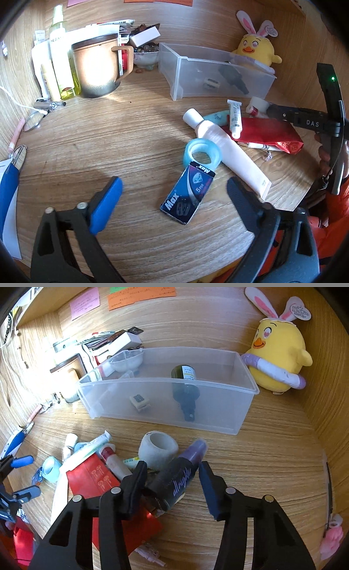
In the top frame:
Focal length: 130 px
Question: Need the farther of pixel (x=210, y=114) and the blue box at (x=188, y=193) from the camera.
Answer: pixel (x=210, y=114)

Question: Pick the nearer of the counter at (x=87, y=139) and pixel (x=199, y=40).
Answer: the counter at (x=87, y=139)

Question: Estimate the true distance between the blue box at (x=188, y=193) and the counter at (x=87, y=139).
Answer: 14.2 cm

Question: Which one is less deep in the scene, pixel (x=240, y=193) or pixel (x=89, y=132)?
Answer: pixel (x=240, y=193)

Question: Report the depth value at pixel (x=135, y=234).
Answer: 9.1 cm

